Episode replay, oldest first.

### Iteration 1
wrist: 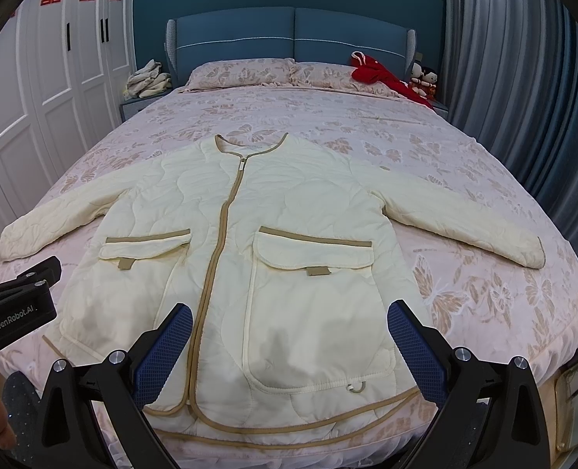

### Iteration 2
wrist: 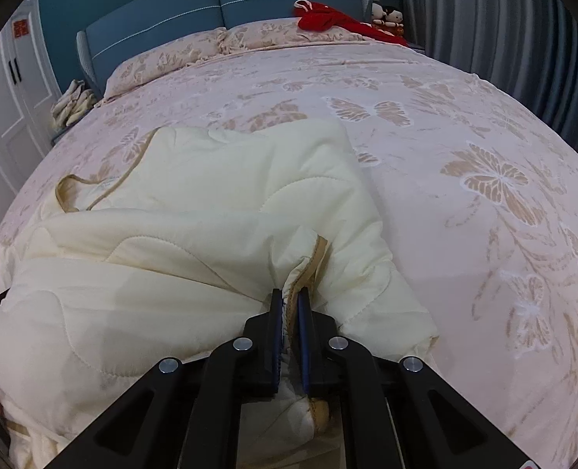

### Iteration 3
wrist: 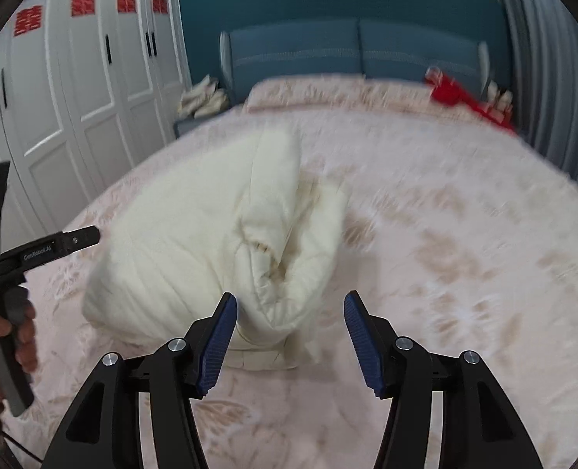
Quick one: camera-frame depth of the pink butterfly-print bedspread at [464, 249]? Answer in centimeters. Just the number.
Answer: 26.7
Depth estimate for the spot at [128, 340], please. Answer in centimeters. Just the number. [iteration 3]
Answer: 18.0
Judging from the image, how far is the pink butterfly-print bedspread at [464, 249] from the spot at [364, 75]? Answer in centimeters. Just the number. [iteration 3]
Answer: 146.2
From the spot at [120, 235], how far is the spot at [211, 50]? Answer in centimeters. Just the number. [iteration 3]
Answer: 200.8
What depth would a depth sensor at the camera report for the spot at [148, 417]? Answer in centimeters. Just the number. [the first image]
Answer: 15.5
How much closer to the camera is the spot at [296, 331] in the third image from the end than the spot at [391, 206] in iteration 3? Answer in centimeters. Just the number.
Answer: 13.4
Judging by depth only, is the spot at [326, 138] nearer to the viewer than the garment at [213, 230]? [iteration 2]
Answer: No
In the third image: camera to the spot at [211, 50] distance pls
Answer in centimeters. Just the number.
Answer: 145.1
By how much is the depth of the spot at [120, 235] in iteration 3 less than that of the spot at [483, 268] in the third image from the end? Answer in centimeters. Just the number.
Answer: 12.3
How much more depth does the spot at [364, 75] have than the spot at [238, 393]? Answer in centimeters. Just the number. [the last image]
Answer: 108.3
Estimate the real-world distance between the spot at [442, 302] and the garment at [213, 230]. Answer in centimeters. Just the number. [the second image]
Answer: 14.0
